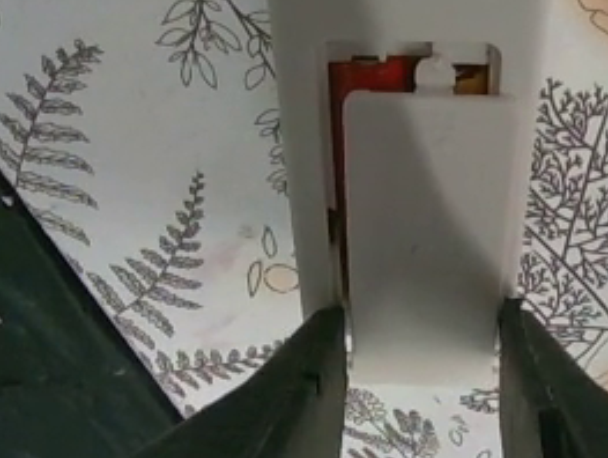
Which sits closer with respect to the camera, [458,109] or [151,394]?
[458,109]

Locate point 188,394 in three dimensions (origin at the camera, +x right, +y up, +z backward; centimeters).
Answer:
(-2.5, -3.6, -20.5)

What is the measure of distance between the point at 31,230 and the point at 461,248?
0.286ft

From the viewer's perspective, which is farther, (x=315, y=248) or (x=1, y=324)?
(x=1, y=324)

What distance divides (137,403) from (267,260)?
0.197 feet

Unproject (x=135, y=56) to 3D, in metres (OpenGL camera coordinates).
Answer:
(-0.026, 0.027, -0.146)

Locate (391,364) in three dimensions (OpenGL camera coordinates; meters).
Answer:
(0.015, -0.023, -0.152)

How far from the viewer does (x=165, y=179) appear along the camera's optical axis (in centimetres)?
16.3

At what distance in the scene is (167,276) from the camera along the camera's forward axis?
180 millimetres

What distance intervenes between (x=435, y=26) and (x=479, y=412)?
112mm

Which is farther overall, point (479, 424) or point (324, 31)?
point (479, 424)

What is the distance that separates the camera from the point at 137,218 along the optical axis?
17.0 cm

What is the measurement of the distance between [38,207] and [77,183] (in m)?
0.010

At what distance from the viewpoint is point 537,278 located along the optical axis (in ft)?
0.553

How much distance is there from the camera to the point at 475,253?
134 mm

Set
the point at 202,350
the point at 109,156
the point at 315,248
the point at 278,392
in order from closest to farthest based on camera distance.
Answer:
the point at 278,392 < the point at 315,248 < the point at 109,156 < the point at 202,350

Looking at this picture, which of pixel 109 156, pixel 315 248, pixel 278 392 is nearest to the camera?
pixel 278 392

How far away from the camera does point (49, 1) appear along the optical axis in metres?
0.141

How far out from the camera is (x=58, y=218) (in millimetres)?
172

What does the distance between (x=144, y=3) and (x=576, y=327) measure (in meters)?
0.102

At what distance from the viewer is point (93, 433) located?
22.4cm

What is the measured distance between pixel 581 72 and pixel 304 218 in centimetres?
4.9

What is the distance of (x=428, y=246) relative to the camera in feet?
0.440
